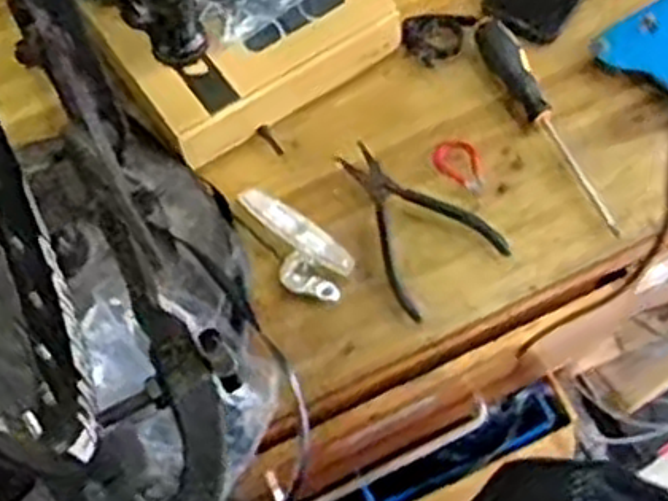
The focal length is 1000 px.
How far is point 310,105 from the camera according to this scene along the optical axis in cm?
88.0

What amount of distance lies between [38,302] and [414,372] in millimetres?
366

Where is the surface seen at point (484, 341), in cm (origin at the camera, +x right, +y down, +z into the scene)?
(12.3, 7.4, 81.1)

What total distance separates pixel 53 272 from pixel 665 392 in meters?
0.862

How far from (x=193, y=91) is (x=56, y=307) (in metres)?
0.357

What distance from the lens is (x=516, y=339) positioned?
2.722 ft

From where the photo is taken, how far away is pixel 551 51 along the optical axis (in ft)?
2.998

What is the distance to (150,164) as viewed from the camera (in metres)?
0.826

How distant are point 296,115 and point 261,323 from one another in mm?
194

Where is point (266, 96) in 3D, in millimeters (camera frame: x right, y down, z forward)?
(-58, -133, 866)

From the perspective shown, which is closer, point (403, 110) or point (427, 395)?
point (427, 395)

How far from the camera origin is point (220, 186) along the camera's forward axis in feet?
2.731

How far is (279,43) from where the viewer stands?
0.867 meters

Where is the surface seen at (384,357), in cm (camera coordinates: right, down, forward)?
(4.0, 8.5, 79.5)

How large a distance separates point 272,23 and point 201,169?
0.143m

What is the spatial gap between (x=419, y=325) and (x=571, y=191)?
190 mm

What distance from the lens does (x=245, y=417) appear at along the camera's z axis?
2.370 ft

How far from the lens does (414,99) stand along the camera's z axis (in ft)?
2.927

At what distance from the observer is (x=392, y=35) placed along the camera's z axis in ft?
2.880
